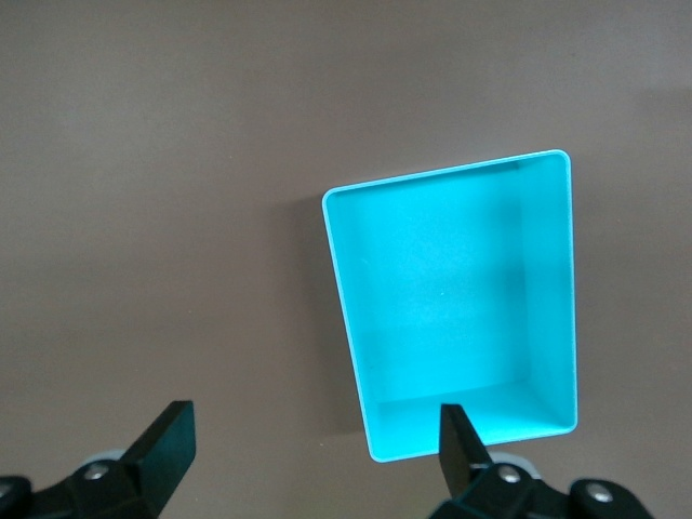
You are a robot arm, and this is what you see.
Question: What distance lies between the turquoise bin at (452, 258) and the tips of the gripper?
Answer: 0.392 metres

